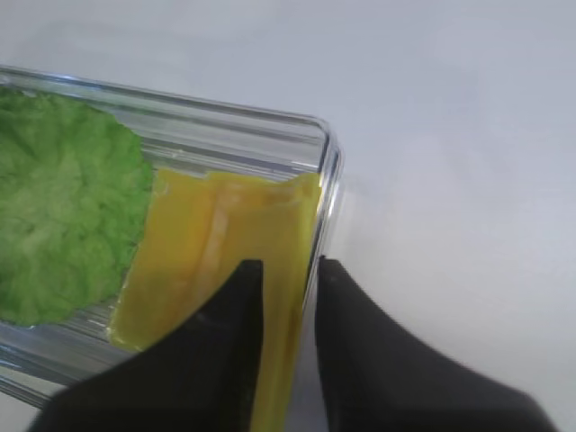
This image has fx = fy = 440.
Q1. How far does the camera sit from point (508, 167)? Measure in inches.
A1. 8.3

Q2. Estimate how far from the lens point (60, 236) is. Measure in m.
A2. 0.226

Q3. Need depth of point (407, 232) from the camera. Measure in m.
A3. 0.218

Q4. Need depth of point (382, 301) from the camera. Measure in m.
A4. 0.215

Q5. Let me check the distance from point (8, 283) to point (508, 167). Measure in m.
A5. 0.253

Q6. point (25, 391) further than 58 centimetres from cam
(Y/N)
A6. N

